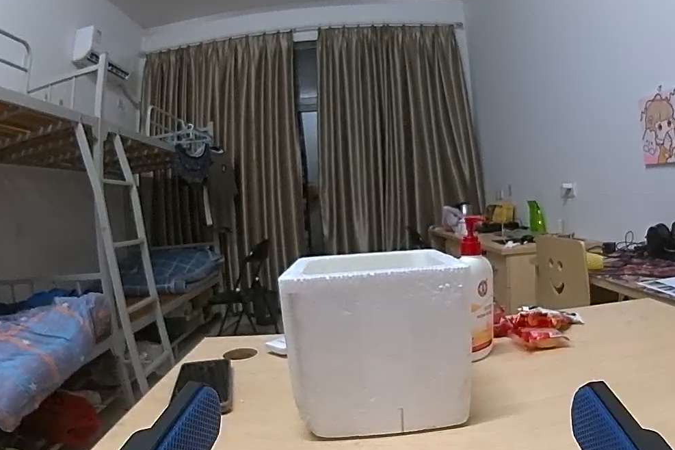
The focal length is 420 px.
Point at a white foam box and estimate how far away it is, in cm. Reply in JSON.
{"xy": [378, 329], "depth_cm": 37.2}
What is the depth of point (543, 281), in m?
1.42
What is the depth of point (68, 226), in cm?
248.5
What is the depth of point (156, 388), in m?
0.49
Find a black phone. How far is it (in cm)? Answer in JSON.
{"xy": [215, 373], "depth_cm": 52.5}
